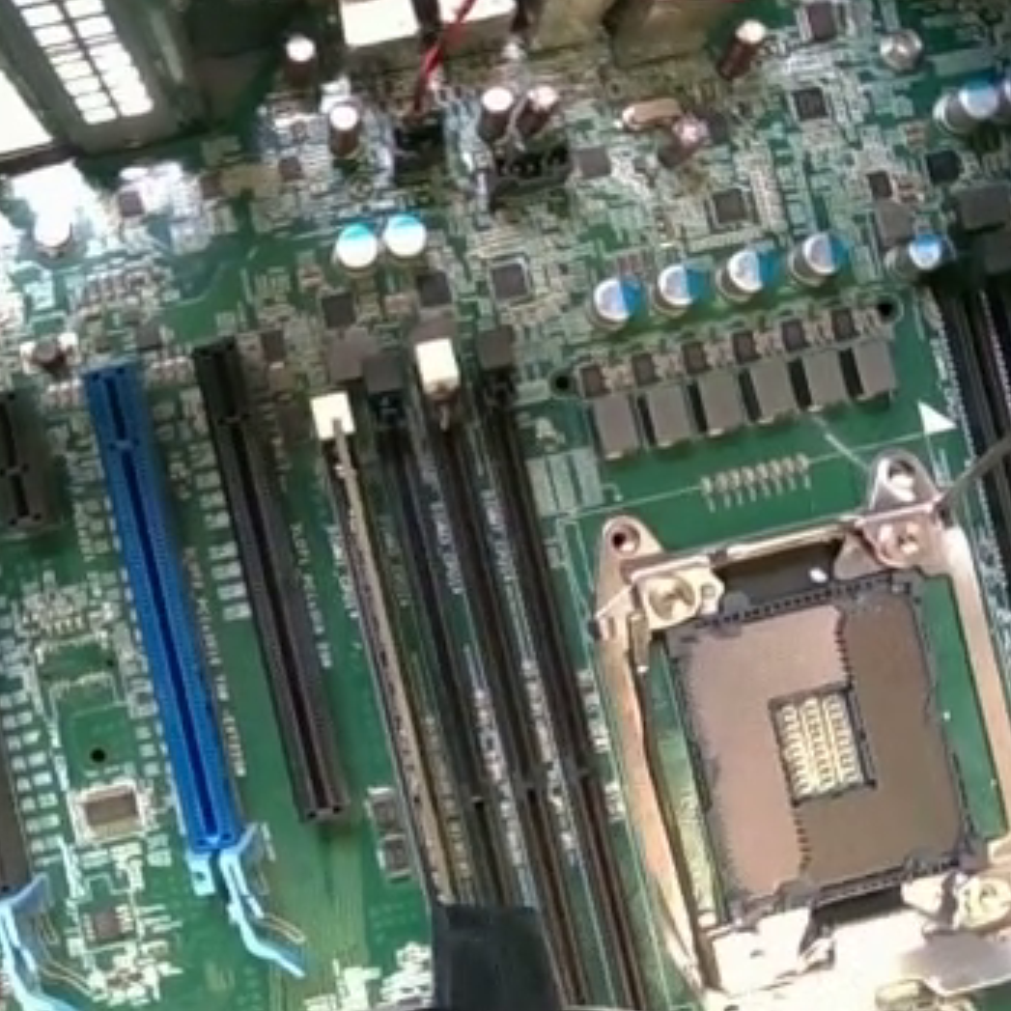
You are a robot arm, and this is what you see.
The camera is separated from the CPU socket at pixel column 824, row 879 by 21.8 centimetres.
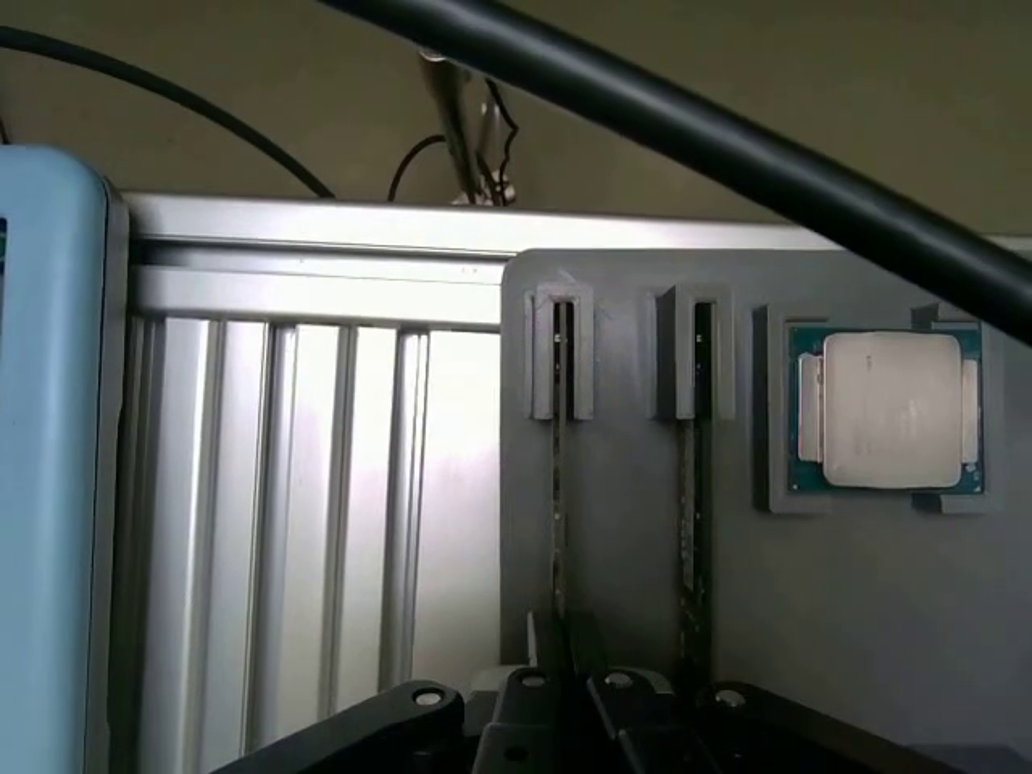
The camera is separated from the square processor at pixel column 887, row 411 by 17.0 centimetres.
